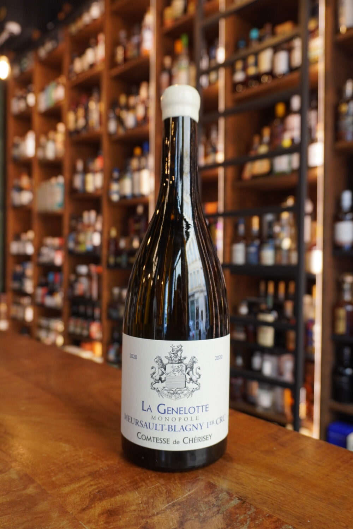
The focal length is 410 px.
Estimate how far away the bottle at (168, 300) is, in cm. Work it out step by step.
Edges: (175, 85), (175, 471)
Physical size ≈ 31.0 cm
Size in pixels = 471 - 85 = 386 px
Depth = focal length * physical size / size in pixels = 410 * 31.0 / 386 = 32.9 cm
